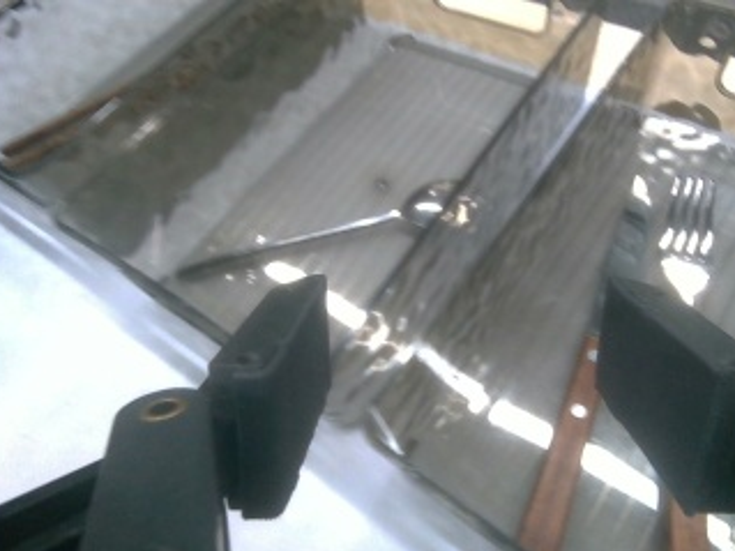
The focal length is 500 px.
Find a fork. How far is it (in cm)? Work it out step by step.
Pixel: (685, 245)
Edges: (662, 238), (713, 243)
Size in pixels = √((713 - 662)² + (243 - 238)²) = 51 px
Actual size ≈ 2.6 cm
Depth = focal length × actual size / size in pixels = 500 × 2.6 / 51 = 25.5 cm
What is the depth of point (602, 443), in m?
0.220
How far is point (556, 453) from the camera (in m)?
0.219
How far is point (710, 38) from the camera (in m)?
0.262
